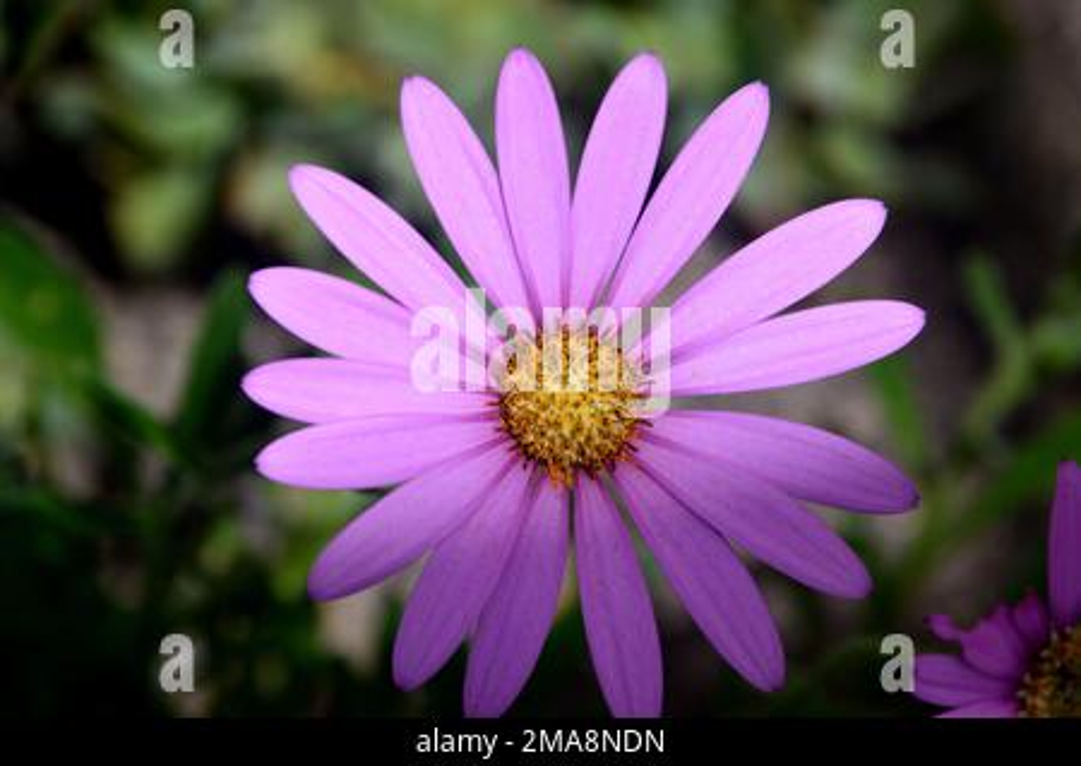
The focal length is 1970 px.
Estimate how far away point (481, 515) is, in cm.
16.7
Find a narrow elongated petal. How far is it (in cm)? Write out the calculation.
Pixel: (793, 459)
Edges: (657, 419), (916, 498)
Size in the image = √((916 - 657)² + (498 - 419)²) = 271 px
Real size ≈ 2.2 cm
Depth = focal length · real size / size in the image = 1970 · 2.2 / 271 = 16.0 cm
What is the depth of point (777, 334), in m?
0.167
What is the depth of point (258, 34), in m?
0.258
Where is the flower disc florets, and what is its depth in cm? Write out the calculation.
Pixel: (570, 402)
Edges: (541, 334), (599, 471)
Size in the image = √((599 - 541)² + (471 - 334)²) = 149 px
Real size ≈ 1.4 cm
Depth = focal length · real size / size in the image = 1970 · 1.4 / 149 = 18.5 cm
